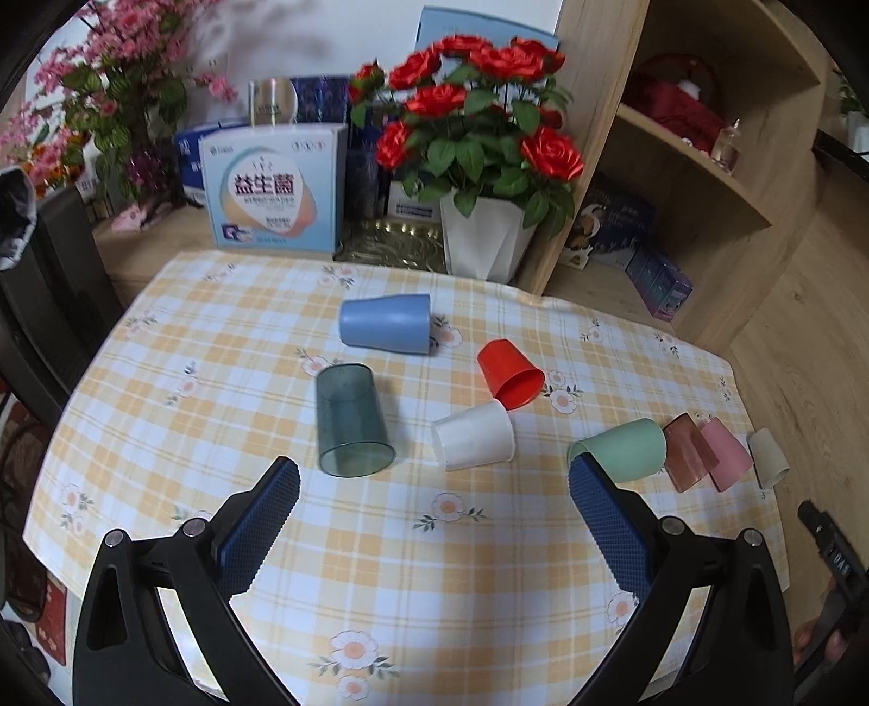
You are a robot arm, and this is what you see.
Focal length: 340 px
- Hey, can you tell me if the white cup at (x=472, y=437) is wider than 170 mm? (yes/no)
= no
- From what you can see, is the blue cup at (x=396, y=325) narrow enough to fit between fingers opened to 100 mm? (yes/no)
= yes
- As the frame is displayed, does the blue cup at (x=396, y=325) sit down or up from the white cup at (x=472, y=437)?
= up
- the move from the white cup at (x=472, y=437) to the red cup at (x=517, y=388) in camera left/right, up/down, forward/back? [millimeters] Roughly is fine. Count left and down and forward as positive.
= -67, -36, +99
